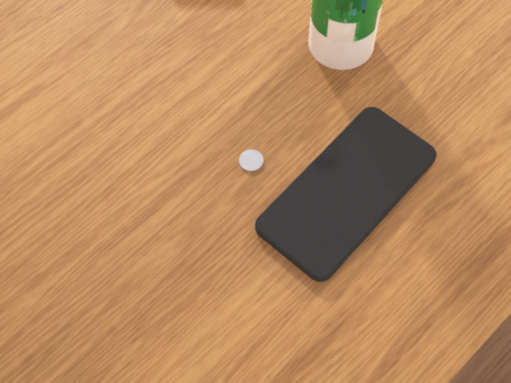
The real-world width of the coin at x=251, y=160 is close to 0.8 inches.
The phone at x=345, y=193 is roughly 3.0 inches across.
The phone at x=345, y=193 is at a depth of 24.9 inches.
